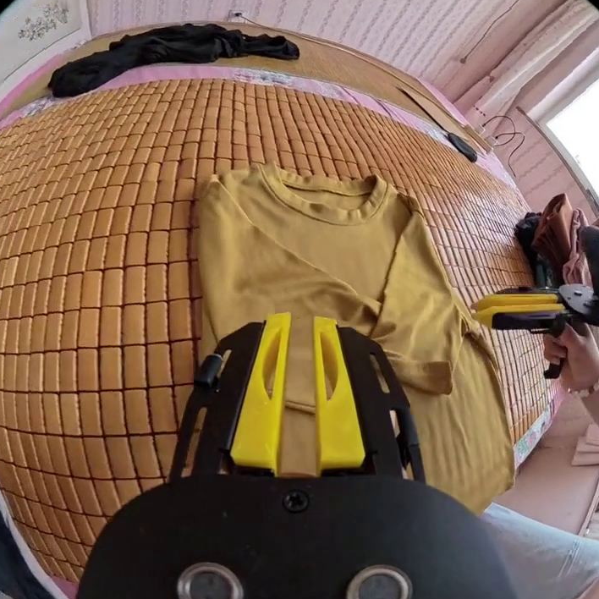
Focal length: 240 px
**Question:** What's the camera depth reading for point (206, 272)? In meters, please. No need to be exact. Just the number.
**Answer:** 0.24

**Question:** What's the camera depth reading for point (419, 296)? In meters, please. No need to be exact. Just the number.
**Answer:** 0.34

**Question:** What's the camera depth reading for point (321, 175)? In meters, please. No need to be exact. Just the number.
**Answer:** 0.38

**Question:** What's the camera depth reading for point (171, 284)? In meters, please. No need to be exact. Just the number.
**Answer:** 0.24

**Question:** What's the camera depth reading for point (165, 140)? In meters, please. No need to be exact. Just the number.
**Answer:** 0.31

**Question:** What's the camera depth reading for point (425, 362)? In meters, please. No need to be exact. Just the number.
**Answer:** 0.30

